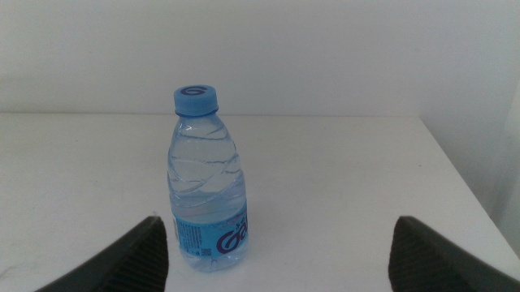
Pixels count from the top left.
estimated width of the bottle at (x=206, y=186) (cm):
6.4
